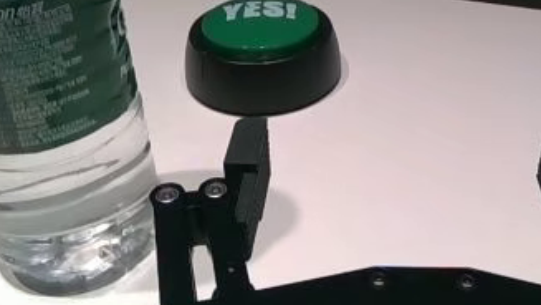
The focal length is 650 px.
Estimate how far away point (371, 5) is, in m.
0.456
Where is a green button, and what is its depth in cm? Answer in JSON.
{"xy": [253, 27], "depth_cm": 35.2}
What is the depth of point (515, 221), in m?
0.278
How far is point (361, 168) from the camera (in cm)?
30.9
